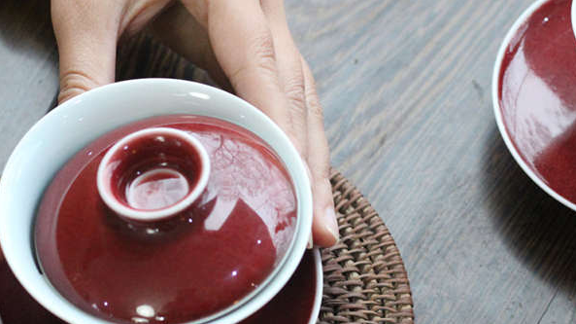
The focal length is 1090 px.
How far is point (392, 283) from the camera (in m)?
0.408
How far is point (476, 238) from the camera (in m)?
0.433
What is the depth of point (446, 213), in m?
0.439
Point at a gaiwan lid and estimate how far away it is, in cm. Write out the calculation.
Pixel: (166, 222)
Opposite edges: (36, 253), (294, 191)
Span in pixels = √((294 − 36)² + (253 − 191)²) = 265 px
Real span ≈ 7.9 cm
Depth = focal length × real span ÷ span in pixels = 1090 × 7.9 ÷ 265 = 32.5 cm
